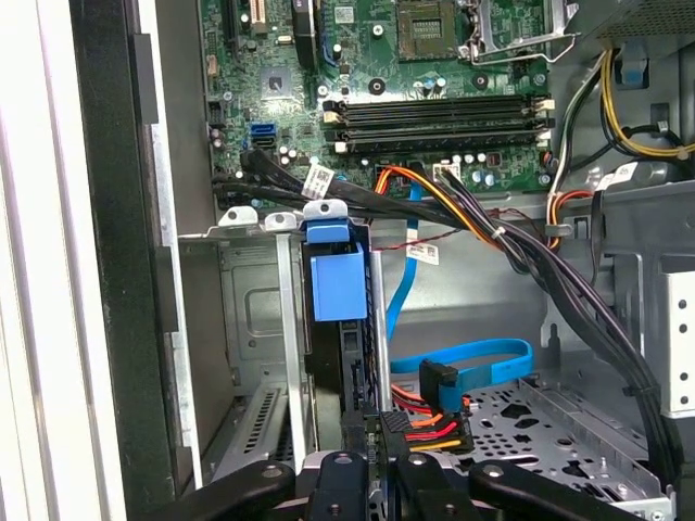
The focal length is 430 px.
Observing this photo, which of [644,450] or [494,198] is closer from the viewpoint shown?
[644,450]

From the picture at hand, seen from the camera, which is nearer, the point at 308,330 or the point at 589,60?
the point at 308,330

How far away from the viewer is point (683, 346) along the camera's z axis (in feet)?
0.57

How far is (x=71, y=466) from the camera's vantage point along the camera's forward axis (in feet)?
1.10

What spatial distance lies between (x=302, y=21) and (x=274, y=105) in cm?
7.6

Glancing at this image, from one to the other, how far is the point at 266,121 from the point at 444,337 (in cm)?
21.1

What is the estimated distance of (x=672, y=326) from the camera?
6.86 inches

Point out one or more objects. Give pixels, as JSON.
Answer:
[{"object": "blue data cable", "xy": [502, 371]}]

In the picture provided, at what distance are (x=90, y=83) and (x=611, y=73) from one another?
12.59 inches

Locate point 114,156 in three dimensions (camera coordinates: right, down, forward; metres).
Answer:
(-0.081, -0.039, 0.150)

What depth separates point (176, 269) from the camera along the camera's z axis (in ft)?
0.53

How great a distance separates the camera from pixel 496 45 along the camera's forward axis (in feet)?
1.01

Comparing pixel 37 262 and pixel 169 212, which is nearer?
pixel 169 212

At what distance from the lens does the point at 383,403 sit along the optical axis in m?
0.19

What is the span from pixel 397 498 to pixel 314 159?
24.1cm

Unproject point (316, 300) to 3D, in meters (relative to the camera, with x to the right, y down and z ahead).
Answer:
(-0.012, 0.013, 0.171)

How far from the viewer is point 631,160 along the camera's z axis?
0.32m

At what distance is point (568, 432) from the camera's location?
254 millimetres
